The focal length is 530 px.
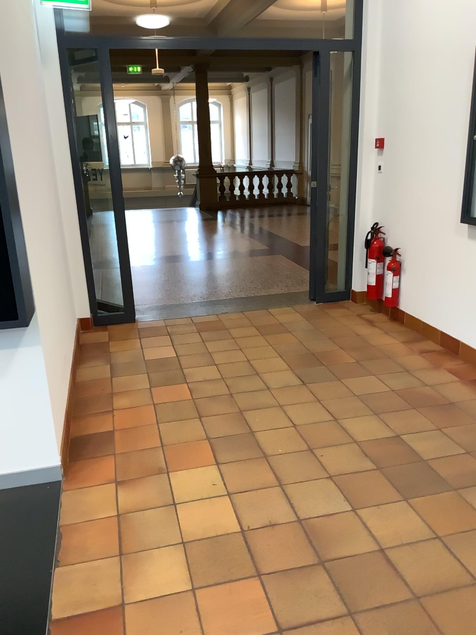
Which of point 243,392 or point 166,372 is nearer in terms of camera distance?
point 243,392

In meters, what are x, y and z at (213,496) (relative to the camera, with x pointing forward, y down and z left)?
(2.41, 0.85, 0.11)

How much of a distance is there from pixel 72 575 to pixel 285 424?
1.41m

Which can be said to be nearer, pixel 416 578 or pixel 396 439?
pixel 416 578

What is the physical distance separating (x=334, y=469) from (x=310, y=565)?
65 centimetres

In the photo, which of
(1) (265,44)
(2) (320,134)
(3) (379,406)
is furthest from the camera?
(2) (320,134)

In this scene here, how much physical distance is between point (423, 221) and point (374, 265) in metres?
0.74

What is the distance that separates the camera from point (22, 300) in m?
2.11

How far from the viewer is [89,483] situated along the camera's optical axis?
8.27 feet

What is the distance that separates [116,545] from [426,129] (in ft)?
11.6

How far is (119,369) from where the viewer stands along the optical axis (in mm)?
3787

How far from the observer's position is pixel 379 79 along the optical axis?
463 centimetres

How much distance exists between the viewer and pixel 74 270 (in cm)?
413

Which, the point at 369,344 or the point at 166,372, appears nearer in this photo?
the point at 166,372

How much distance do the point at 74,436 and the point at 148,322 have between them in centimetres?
187

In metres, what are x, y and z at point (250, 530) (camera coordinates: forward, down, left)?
(2.18, 0.91, -0.06)

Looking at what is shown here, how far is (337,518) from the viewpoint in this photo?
225cm

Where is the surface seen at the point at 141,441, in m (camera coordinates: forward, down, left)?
(2.86, 0.71, 0.52)

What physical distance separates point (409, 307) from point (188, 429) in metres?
2.40

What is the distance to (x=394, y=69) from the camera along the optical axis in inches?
172

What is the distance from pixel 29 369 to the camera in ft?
7.95

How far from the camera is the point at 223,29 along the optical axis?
4.29 meters

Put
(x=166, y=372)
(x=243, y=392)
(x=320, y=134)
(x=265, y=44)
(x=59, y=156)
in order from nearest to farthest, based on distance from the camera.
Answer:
1. (x=243, y=392)
2. (x=166, y=372)
3. (x=59, y=156)
4. (x=265, y=44)
5. (x=320, y=134)
